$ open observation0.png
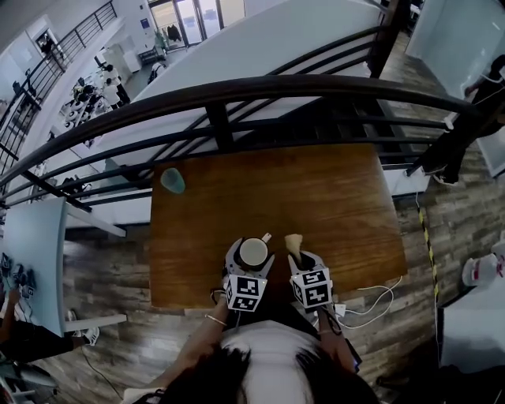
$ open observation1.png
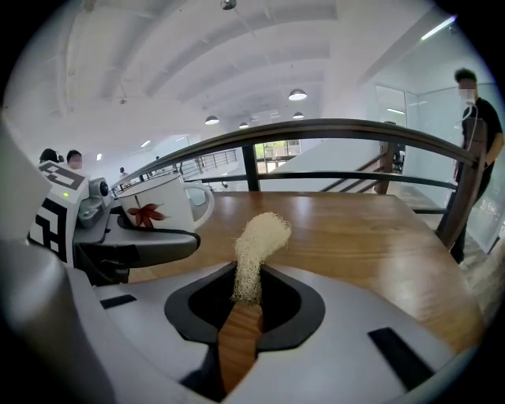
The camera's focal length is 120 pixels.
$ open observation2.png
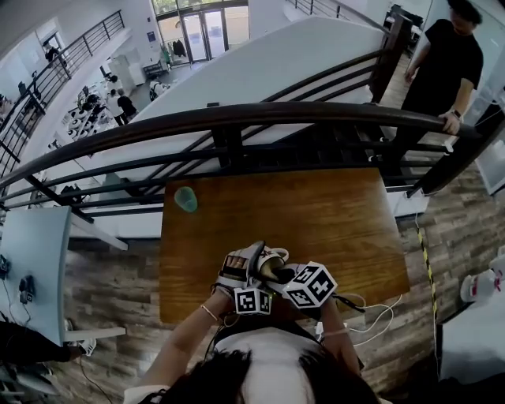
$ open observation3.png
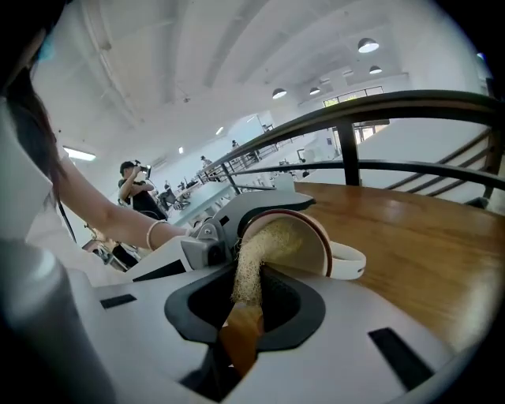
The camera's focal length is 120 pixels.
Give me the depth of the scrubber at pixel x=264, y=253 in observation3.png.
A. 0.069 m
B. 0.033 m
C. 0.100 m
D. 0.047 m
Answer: C. 0.100 m
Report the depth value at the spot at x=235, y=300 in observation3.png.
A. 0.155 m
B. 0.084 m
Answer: B. 0.084 m
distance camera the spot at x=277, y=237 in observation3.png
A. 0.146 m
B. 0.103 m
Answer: B. 0.103 m
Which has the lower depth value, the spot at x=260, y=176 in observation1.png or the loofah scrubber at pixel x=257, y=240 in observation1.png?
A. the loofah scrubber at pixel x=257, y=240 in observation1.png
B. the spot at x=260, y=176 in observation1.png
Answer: A. the loofah scrubber at pixel x=257, y=240 in observation1.png
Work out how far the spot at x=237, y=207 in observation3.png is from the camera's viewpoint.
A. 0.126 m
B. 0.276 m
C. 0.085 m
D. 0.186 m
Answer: A. 0.126 m
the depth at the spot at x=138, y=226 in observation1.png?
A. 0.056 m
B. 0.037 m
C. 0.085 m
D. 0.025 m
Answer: C. 0.085 m
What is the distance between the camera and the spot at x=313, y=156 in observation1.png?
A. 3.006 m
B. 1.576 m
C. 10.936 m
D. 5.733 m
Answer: B. 1.576 m
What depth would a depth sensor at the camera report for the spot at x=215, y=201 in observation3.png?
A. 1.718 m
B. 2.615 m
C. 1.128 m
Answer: C. 1.128 m
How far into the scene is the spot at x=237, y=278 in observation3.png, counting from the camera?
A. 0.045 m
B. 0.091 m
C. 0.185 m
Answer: B. 0.091 m
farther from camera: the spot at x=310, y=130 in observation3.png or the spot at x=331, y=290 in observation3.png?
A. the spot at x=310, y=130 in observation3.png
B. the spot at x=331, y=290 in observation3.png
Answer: A. the spot at x=310, y=130 in observation3.png
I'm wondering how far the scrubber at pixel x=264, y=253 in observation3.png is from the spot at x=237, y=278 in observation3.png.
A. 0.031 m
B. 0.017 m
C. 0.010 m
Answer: A. 0.031 m
